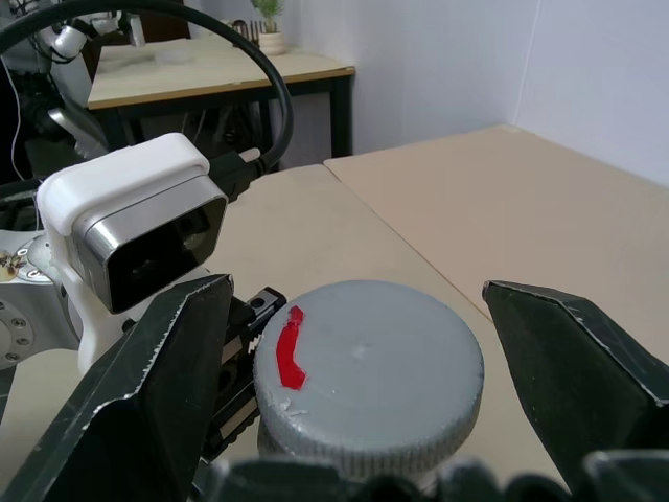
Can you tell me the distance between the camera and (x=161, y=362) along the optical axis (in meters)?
0.062

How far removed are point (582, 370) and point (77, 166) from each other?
0.424 ft

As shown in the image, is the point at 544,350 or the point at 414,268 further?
the point at 414,268

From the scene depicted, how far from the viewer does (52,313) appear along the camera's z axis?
0.188m

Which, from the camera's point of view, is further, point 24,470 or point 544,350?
point 544,350

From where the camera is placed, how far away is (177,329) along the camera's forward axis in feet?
0.223

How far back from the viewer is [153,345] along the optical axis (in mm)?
64

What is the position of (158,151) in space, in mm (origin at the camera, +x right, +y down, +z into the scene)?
(-51, -30, 124)

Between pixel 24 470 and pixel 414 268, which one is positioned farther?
pixel 414 268

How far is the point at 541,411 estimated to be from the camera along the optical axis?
7.8 cm

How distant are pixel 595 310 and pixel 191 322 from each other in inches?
2.81

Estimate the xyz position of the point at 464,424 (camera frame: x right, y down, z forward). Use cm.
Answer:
(2.7, 3.4, 8.0)

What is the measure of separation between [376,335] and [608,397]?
0.136ft

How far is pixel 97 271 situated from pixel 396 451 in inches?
3.49

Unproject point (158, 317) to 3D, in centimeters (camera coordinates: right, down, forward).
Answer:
(-2.9, 1.1, 7.0)

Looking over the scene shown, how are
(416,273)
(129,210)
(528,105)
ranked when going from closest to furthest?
(129,210) < (416,273) < (528,105)

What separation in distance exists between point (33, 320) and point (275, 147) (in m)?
0.139

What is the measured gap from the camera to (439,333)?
0.294 ft

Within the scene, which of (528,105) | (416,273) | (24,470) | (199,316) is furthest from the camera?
(528,105)

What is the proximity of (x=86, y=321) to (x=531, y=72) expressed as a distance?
82.9 cm

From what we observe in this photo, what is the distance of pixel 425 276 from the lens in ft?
1.356

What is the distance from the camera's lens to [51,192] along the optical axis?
0.109 metres

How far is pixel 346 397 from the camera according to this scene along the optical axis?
0.075 m
